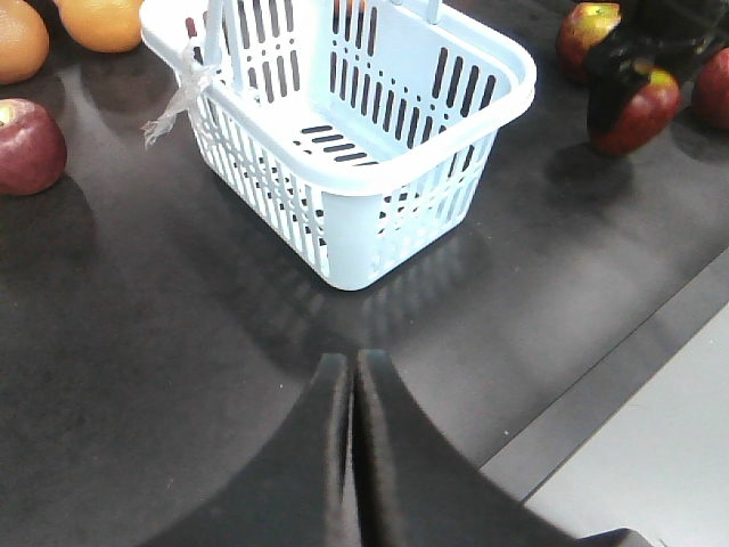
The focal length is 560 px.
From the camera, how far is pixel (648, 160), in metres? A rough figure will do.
0.56

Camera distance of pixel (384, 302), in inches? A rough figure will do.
17

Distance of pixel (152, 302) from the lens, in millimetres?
435

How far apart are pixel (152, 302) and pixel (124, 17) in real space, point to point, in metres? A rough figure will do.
0.35

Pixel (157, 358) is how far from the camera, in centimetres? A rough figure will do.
40

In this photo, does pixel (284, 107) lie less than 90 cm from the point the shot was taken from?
yes

